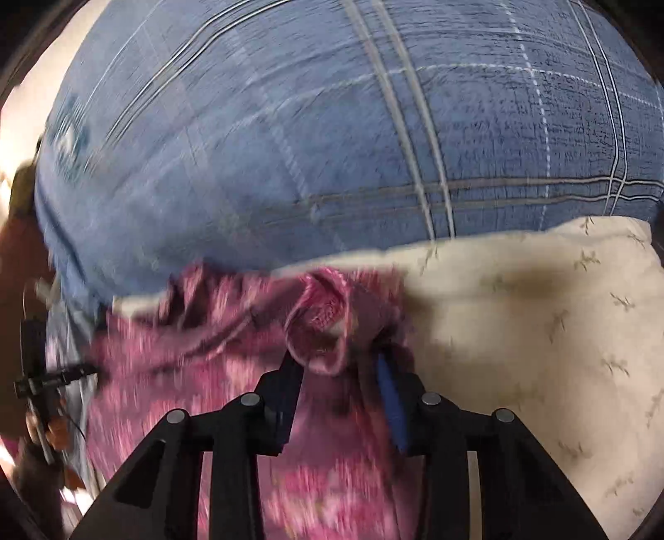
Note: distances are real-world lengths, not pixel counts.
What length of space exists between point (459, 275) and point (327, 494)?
153 millimetres

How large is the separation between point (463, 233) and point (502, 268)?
3.6 centimetres

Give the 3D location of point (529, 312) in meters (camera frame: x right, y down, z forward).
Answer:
(0.111, 0.018, 0.117)

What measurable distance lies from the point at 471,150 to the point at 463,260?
0.071 meters

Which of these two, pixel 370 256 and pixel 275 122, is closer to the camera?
pixel 275 122

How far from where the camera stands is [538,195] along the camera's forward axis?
118 millimetres

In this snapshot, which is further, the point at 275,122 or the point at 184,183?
the point at 184,183

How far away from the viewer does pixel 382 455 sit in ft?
0.365

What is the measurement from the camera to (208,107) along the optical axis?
0.131 meters

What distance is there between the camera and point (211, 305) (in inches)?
9.15

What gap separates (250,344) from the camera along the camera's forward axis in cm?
18.5

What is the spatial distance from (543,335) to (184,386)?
27.1 cm

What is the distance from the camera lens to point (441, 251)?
0.161m

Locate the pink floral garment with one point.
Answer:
[233,366]

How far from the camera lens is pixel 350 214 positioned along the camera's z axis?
6.67 inches

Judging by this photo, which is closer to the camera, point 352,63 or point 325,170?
point 352,63

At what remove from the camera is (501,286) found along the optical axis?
5.23 inches

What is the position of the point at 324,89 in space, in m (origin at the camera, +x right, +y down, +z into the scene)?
(-0.007, -0.109, 0.115)
